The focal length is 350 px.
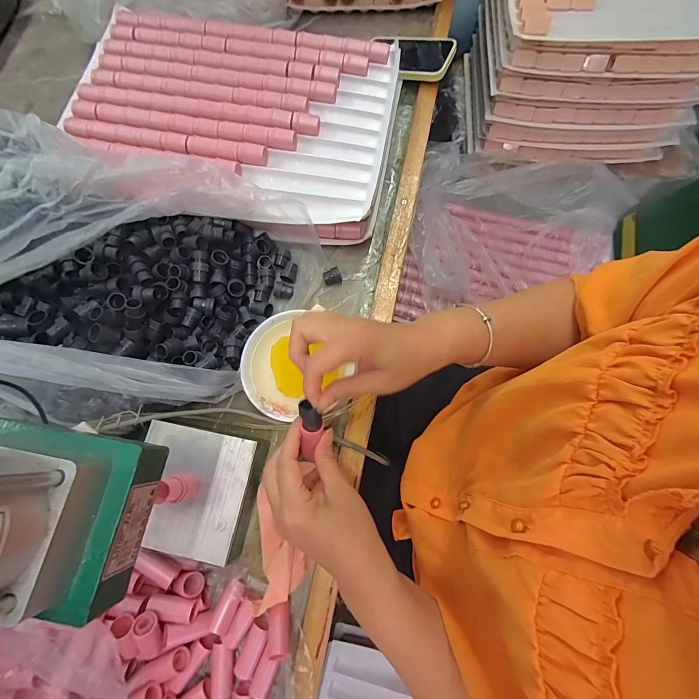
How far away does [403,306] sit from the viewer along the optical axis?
726 millimetres

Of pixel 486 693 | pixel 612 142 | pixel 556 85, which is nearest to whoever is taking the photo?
pixel 486 693

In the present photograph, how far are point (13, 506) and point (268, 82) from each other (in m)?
0.549

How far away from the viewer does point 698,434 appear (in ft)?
0.568

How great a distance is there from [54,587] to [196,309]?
308mm

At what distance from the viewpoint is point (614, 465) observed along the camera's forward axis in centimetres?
19.6

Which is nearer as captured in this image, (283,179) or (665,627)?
(665,627)

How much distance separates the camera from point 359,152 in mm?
468

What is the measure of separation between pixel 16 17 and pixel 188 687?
1.054 meters

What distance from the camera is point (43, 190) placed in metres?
0.333

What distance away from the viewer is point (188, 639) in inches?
13.50

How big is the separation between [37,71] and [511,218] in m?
0.929

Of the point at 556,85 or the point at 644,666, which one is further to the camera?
the point at 556,85

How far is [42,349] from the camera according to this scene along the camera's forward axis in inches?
13.92

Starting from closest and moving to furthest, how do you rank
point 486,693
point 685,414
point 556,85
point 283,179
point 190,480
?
point 685,414, point 486,693, point 190,480, point 283,179, point 556,85

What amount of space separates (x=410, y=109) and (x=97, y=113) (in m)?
0.451

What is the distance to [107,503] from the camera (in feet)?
0.636

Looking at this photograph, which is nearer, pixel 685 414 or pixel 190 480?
pixel 685 414

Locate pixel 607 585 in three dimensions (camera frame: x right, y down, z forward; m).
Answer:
(0.136, 0.124, 0.183)

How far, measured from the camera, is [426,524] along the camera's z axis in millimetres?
380

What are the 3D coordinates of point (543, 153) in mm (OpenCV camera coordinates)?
(411, -414, 738)

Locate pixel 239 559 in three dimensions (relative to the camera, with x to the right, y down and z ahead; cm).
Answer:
(-12.0, 22.9, 37.9)

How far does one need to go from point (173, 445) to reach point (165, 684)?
224mm
